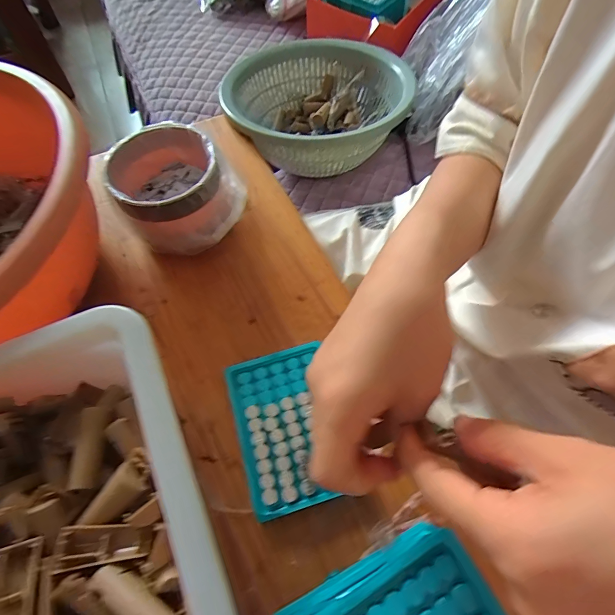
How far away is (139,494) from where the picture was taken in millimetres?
212

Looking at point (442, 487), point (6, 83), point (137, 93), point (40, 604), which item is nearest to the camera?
point (442, 487)

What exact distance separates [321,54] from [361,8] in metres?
0.123

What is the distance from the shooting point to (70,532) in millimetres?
207

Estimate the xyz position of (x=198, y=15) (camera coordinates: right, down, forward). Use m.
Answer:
(-0.234, -0.629, 0.787)

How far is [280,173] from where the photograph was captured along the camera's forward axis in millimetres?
635

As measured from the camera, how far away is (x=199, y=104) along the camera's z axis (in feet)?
2.233

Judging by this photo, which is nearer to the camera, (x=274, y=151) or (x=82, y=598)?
(x=82, y=598)

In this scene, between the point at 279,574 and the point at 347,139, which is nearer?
the point at 279,574

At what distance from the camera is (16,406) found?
252mm

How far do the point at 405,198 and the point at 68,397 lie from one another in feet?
1.328

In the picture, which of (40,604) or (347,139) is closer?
(40,604)

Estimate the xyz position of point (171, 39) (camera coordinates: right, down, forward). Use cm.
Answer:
(-28.4, -56.0, 76.2)

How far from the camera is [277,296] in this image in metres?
0.395

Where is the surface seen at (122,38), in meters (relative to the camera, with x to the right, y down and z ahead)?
(-0.418, -0.607, 0.825)

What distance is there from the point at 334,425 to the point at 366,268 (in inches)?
10.89

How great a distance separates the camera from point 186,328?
0.378 m

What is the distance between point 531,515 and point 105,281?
1.341ft

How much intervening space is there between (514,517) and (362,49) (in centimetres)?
69.7

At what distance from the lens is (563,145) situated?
0.192 m

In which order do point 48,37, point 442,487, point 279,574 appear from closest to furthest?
point 442,487 < point 279,574 < point 48,37

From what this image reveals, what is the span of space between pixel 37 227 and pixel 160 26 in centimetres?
77.4

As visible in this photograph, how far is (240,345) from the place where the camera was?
369 millimetres
